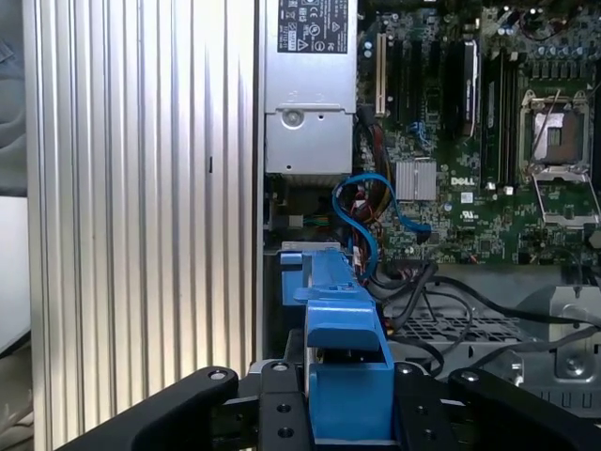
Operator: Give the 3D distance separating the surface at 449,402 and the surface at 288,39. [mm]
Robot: Around 250 mm.
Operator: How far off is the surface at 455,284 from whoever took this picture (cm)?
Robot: Around 42.4 cm.
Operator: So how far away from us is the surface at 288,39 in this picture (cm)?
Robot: Around 26.5 cm.
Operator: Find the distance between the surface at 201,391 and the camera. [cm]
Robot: Around 9.8 cm.
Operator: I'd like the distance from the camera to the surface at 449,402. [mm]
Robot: Around 104 mm.
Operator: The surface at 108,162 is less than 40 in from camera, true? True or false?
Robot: True.
